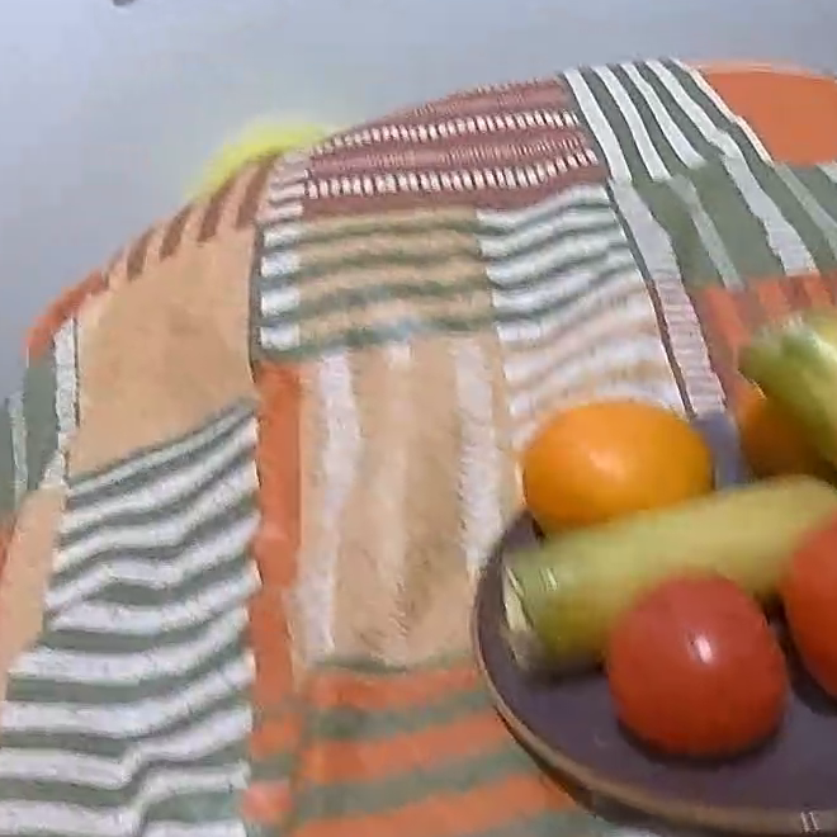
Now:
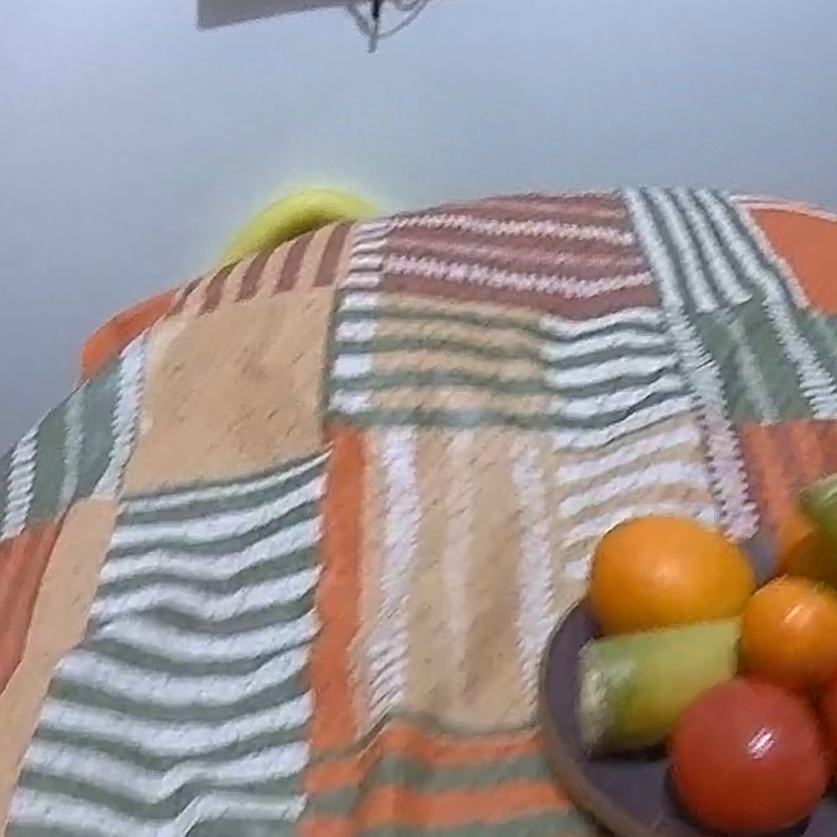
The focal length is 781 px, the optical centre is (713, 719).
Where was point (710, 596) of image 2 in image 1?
[652, 484]
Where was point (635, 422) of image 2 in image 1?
[585, 307]
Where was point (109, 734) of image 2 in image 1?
[67, 728]
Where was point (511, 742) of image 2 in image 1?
[451, 676]
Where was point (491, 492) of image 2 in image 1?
[428, 405]
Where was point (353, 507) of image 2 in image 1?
[289, 446]
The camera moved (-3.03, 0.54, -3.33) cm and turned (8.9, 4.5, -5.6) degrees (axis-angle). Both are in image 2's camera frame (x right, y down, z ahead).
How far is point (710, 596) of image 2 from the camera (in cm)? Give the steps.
Same point in image 1: (652, 484)
Lens distortion: small
With the camera's turn undone = (652, 484) rotated by (-8.9, -4.5, 5.6) degrees = (610, 602)
Parallax in x = 610 - 710 = -100 px
Pixels from centre = 610 - 713 = -103 px
Depth = (focal length * move right - pixels from centre * move ahead) / parallax = (781 * (-3.03) - (-103) * (-3.33)) / (-100) = (-2366.43 - 342.99) / (-100) = -2709.42 / (-100) = 27.1 cm
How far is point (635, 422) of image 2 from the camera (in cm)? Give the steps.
Same point in image 1: (585, 307)
Lens distortion: too large to triangulate
Estimated depth ≈ 38.3 cm
